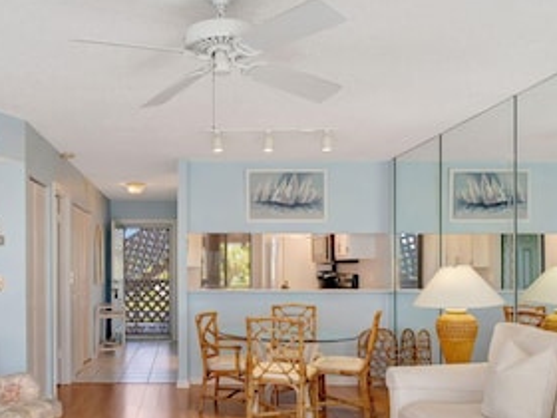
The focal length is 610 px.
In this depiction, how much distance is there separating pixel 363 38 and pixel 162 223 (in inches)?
271

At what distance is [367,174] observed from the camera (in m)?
6.99

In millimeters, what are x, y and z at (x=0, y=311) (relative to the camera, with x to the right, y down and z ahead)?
(-2192, 802, 4496)

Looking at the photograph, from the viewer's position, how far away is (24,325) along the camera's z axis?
4533 millimetres

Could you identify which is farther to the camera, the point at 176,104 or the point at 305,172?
the point at 305,172

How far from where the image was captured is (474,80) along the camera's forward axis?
4.24m

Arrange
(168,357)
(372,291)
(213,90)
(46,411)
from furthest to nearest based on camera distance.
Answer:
(168,357)
(372,291)
(213,90)
(46,411)

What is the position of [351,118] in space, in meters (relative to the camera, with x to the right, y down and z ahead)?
(0.53, -0.69, 5.10)

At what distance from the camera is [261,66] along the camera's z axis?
9.72 feet

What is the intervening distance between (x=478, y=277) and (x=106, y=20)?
9.79ft

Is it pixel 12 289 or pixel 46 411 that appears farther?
pixel 12 289

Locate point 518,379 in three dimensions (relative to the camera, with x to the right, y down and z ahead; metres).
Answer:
(1.14, 0.84, 3.13)

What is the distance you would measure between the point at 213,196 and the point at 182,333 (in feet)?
5.00

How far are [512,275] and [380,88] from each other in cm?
167

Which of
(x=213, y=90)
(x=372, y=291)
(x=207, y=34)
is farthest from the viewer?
(x=372, y=291)

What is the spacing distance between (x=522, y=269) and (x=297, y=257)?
2815mm

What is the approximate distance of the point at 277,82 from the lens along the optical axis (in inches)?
122

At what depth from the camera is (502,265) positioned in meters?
4.88

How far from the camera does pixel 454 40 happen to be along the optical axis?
3498mm

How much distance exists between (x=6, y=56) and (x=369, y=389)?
358 cm

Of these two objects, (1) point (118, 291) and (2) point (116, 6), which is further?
(1) point (118, 291)

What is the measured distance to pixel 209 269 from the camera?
6764 mm

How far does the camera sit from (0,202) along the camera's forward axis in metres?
4.59
